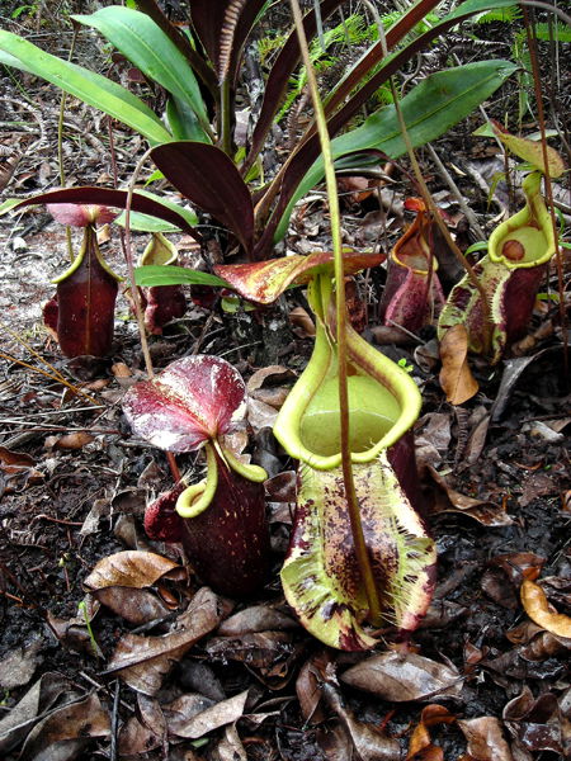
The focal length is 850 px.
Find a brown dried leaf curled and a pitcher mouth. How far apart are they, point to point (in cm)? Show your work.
Brown dried leaf curled: at (404, 677), depth ≈ 44.3 cm
Pitcher mouth: at (367, 405), depth ≈ 48.9 cm
Gap across the image ≈ 14.1 cm
Depth gap = 48.9 - 44.3 = 4.6 cm
Total distance = √(gap across the image² + depth gap²) = √(14.1² + 4.6²) = 14.8 cm
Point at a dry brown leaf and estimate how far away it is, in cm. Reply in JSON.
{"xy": [166, 647], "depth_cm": 47.2}
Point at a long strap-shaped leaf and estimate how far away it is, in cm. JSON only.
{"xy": [386, 132], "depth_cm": 60.8}
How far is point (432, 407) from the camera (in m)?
0.64
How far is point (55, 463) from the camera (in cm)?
61.8
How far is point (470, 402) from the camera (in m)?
0.63
